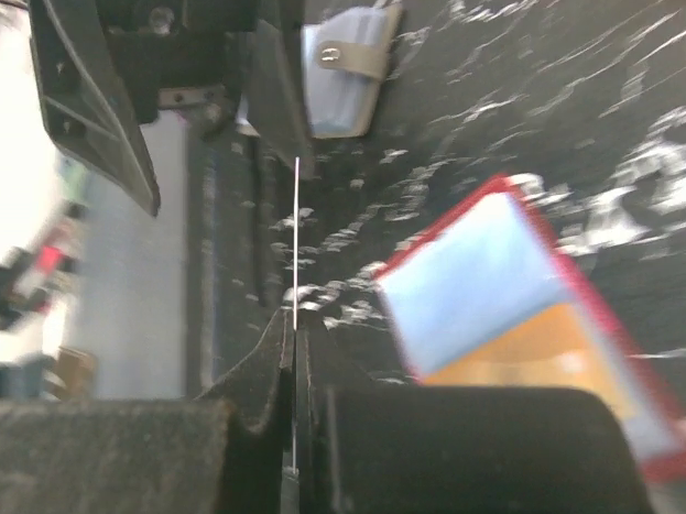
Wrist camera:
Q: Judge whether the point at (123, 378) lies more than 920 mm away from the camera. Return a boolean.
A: False
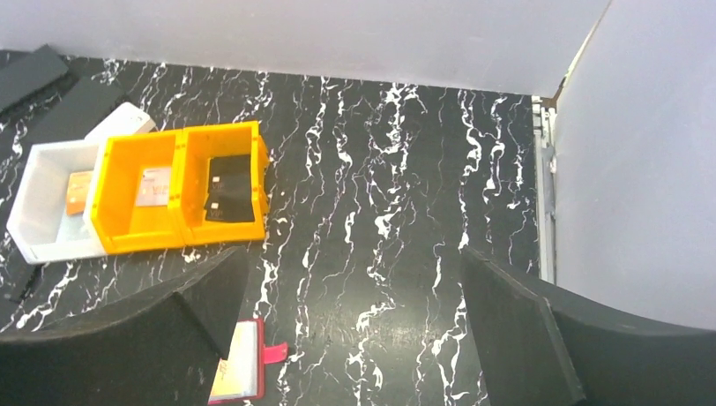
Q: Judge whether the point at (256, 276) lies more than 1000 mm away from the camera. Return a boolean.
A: False
